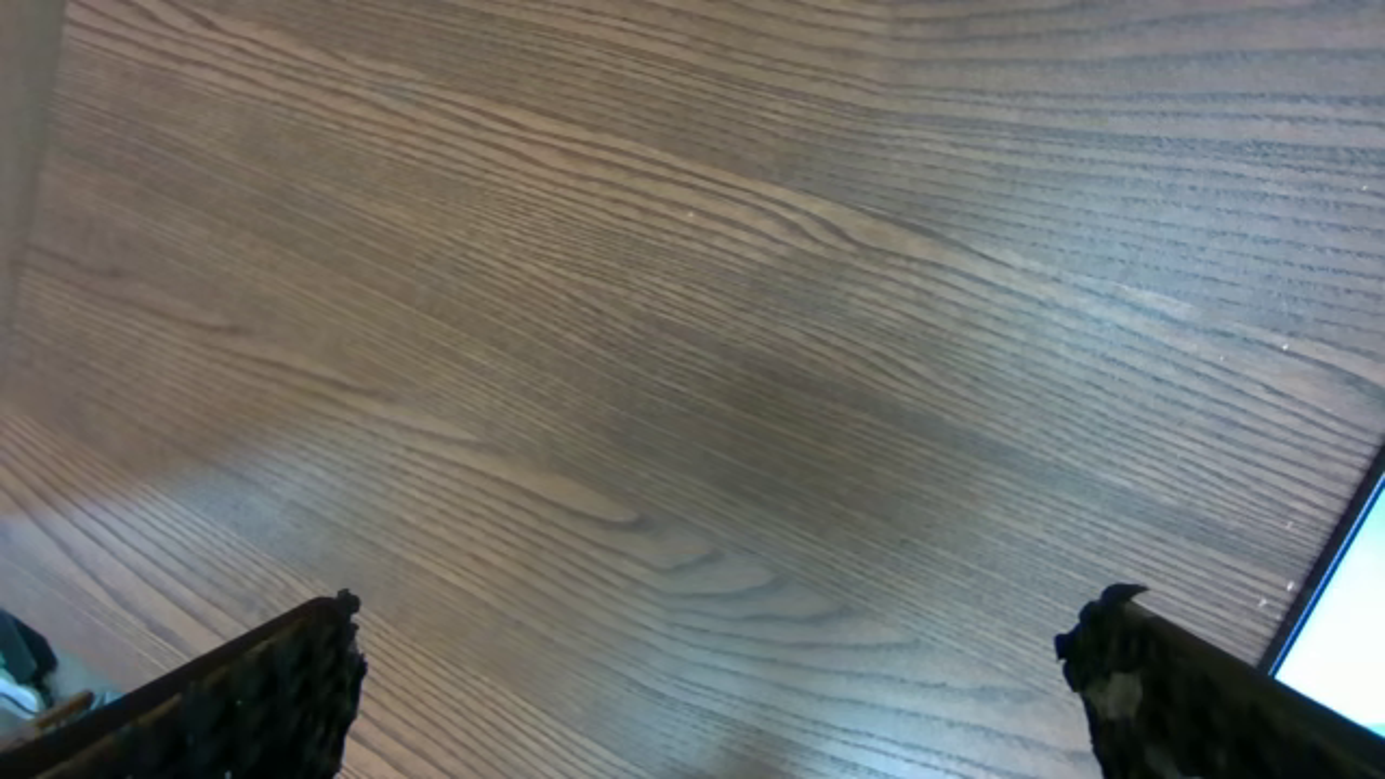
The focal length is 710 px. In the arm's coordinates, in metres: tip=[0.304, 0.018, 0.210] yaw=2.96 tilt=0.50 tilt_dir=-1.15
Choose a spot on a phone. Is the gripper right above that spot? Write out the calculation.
Phone: pixel (1325, 658)
Spot straight below the gripper: (841, 447)
Gap right in the image: about 0.176 m
Gap up in the image: about -0.069 m
Image right, in the arm's axes = (cos(yaw), sin(yaw)) = (cos(2.96), sin(2.96)) = (-0.984, 0.181)
Image up, in the arm's axes = (-sin(yaw), cos(yaw)) = (-0.181, -0.984)
Move = gap right * image right + gap up * image up = 0.176 * (-0.984, 0.181) + (-0.069) * (-0.181, -0.984) = (-0.161, 0.100) m
Goal = tip + move = (0.304, 0.018) + (-0.161, 0.100) = (0.143, 0.118) m
Distance to move = sqrt((-0.161)^2 + 0.100^2) = 0.190 m
Lined up (within 0.02 m)? 0.190 >= 0.02, so no
